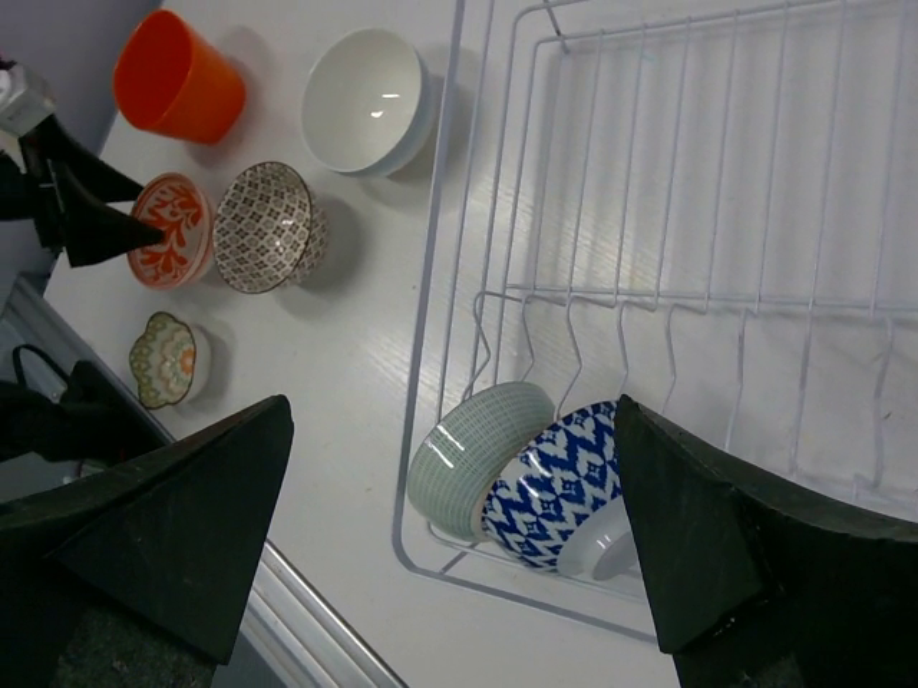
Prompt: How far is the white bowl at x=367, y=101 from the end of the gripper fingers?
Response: About 414 millimeters

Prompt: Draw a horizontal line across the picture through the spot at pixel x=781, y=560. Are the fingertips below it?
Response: No

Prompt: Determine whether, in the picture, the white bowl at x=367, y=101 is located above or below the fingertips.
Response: Above

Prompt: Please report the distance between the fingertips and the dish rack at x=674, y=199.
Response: About 312 millimeters

